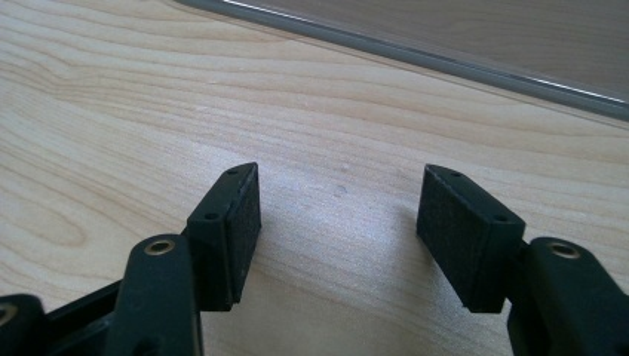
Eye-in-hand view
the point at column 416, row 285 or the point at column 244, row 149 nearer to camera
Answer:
point at column 416, row 285
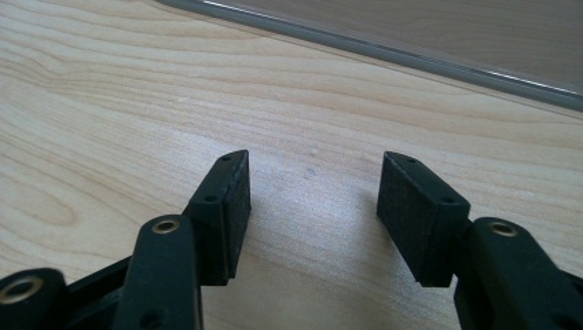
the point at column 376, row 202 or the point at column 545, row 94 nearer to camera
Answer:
point at column 376, row 202
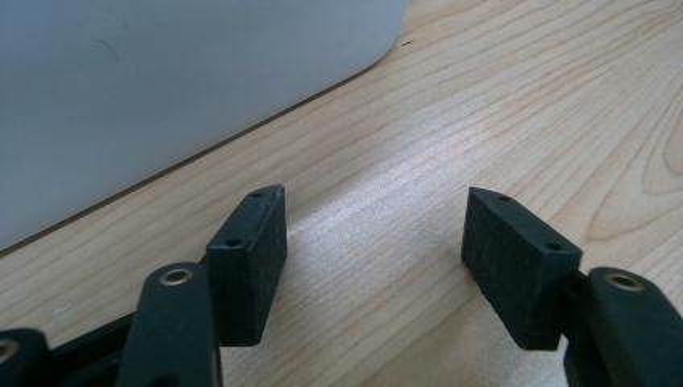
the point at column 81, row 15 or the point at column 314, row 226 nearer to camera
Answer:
point at column 81, row 15
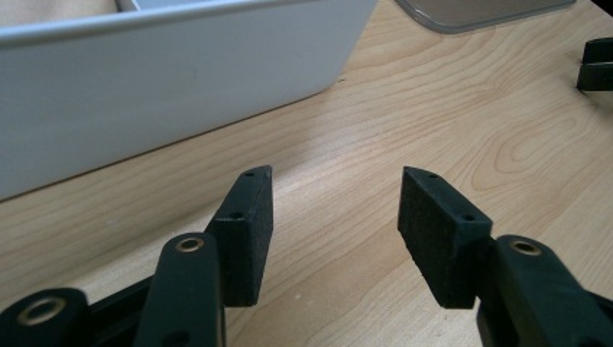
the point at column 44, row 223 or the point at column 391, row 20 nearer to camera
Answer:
point at column 44, row 223
